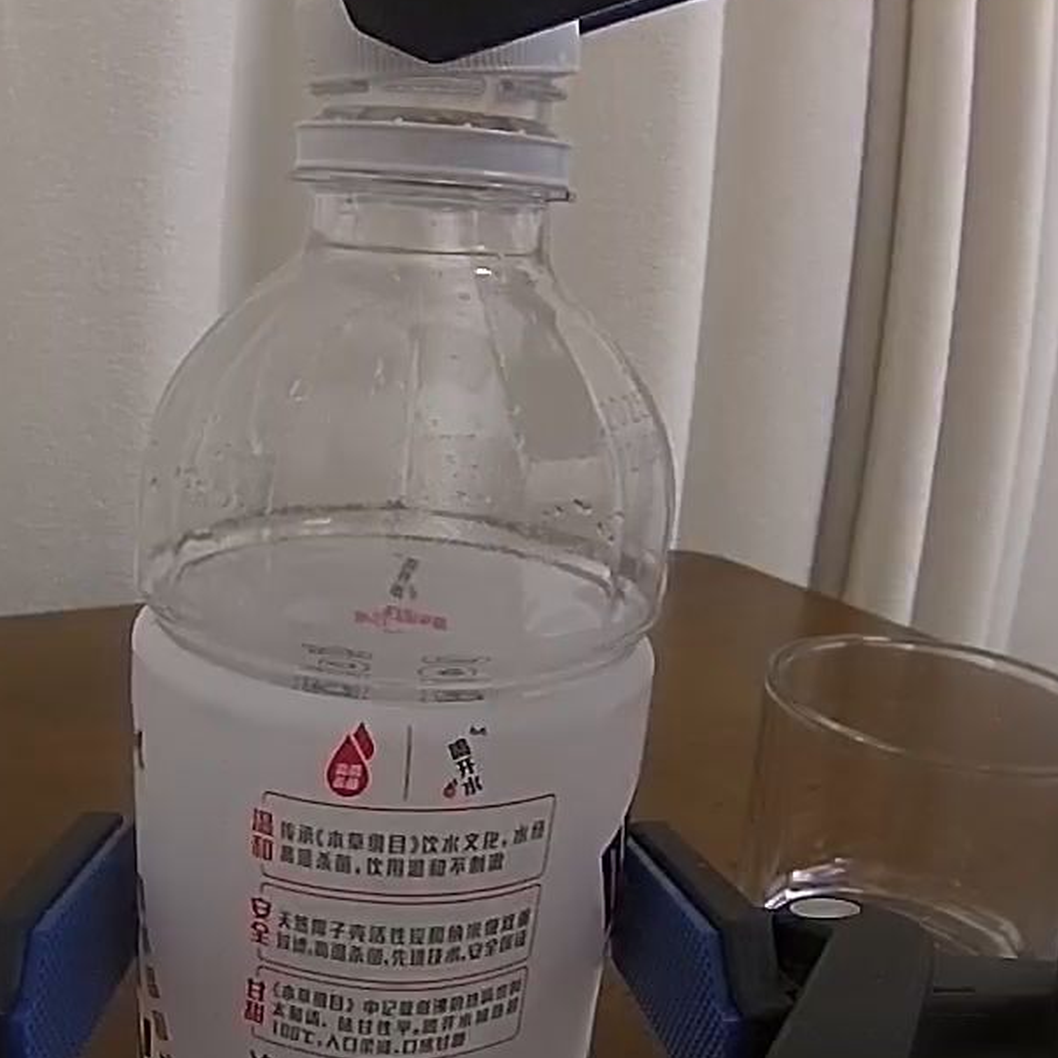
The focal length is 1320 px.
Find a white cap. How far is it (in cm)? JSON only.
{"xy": [386, 116], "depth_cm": 12.4}
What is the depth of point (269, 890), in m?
0.127
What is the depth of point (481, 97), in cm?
12.2
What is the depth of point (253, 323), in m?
0.132
